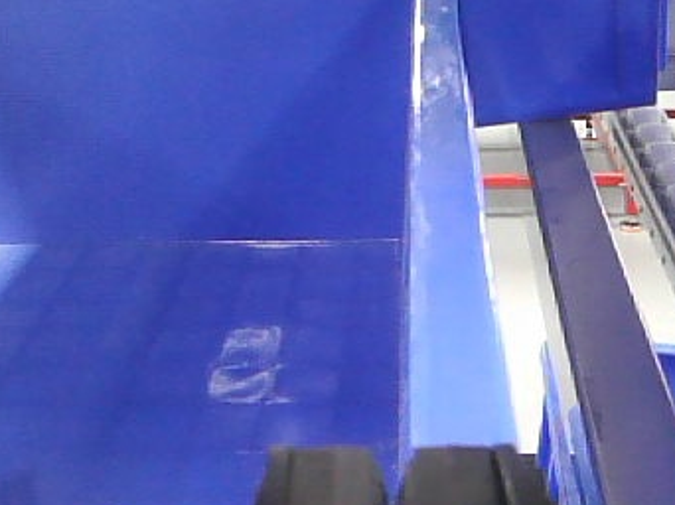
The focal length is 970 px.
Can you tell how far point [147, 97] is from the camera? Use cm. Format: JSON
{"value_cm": 54.2}
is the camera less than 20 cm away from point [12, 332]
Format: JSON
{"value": false}
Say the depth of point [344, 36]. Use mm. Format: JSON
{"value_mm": 518}
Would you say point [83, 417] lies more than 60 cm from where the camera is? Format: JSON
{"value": false}
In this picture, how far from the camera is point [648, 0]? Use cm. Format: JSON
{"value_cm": 62.5}
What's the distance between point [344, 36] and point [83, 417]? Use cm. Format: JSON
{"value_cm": 23.4}
